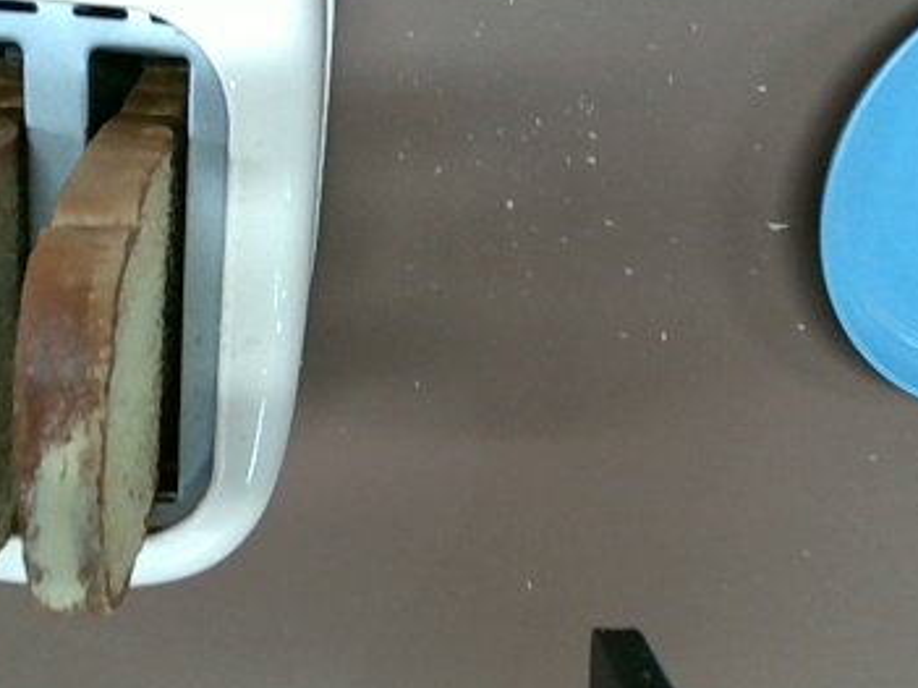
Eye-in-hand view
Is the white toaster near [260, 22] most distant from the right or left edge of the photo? Right.
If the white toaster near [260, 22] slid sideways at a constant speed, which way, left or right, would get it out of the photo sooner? Left.
